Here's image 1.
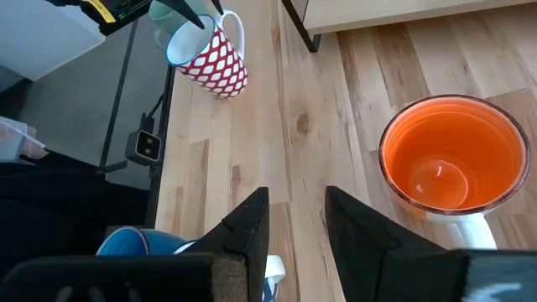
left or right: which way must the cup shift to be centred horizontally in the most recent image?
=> left
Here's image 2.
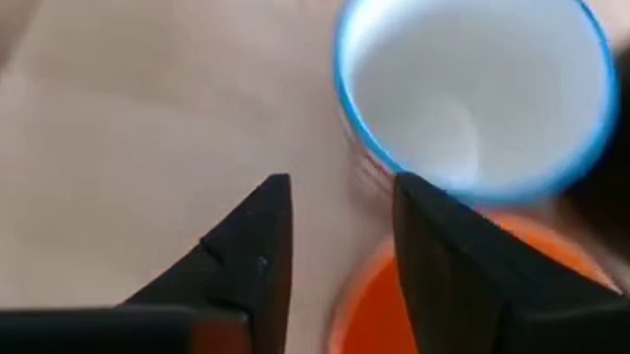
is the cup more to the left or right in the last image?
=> right
